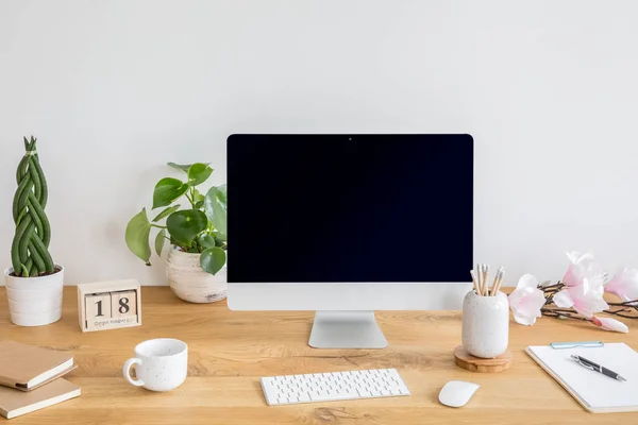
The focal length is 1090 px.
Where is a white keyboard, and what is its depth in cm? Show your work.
Position in the image: (333, 386)
Opposite edges: (264, 390), (404, 383)
Size in the image = √((404 - 264)² + (390 - 383)²) = 140 px
True size ≈ 26.6 cm
Distance from the camera = focal length × true size / size in the image = 1090 × 26.6 / 140 = 207.1 cm
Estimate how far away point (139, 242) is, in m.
2.57
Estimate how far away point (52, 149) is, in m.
2.62
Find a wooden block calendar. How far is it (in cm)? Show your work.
Position in the image: (108, 305)
Opposite edges: (78, 309), (140, 301)
Size in the image = √((140 - 78)² + (309 - 301)²) = 63 px
True size ≈ 13.8 cm
Distance from the camera = focal length × true size / size in the image = 1090 × 13.8 / 63 = 238.8 cm
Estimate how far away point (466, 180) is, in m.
2.28
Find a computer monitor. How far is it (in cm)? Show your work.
Position in the image: (350, 227)
Opposite edges: (229, 232), (471, 223)
Size in the image = √((471 - 229)² + (232 - 223)²) = 242 px
True size ≈ 50.9 cm
Distance from the camera = focal length × true size / size in the image = 1090 × 50.9 / 242 = 229.3 cm
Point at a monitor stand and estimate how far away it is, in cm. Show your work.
Position in the image: (347, 330)
Opposite edges: (313, 328), (382, 333)
Size in the image = √((382 - 313)² + (333 - 328)²) = 69 px
True size ≈ 14.8 cm
Distance from the camera = focal length × true size / size in the image = 1090 × 14.8 / 69 = 233.8 cm
